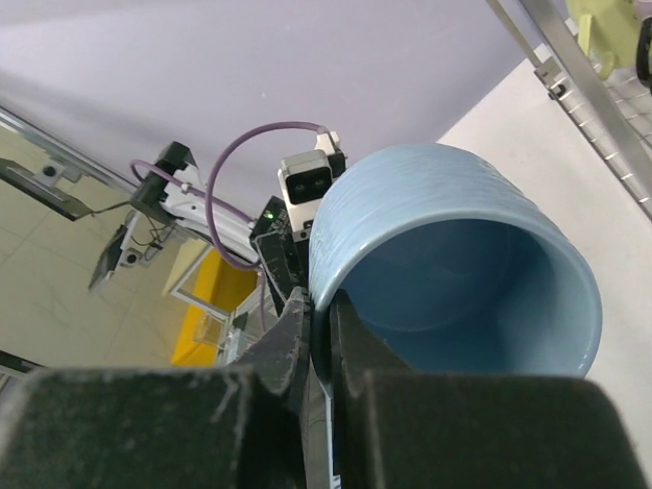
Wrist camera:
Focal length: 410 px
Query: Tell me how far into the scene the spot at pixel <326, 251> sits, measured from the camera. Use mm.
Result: From the lens, the spot at pixel <326, 251> is about 135 mm away.
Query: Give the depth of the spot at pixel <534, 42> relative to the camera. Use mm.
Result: The z-distance from the camera to the spot at pixel <534, 42> is 744 mm.
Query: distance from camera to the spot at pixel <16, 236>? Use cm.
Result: The z-distance from the camera to the spot at pixel <16, 236> is 260.7 cm.
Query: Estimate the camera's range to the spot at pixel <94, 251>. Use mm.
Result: The spot at pixel <94, 251> lies at roughly 2910 mm from the camera.
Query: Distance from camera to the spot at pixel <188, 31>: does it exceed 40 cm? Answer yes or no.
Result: yes
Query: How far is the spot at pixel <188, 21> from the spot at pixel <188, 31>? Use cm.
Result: From the spot at pixel <188, 21> to the spot at pixel <188, 31> it is 1.7 cm.
